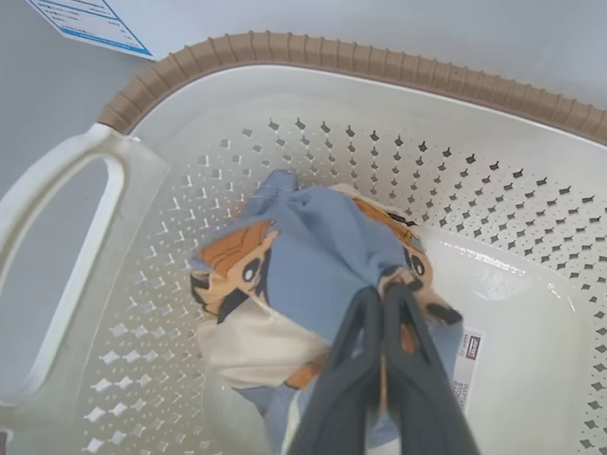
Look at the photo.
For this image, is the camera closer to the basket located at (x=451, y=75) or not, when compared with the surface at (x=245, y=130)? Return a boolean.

true

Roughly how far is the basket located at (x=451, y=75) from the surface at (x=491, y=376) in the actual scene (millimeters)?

192 millimetres

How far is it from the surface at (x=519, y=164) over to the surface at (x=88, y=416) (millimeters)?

216 millimetres

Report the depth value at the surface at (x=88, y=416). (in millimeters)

202 millimetres

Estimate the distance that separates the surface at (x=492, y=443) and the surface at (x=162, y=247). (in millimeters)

220 millimetres

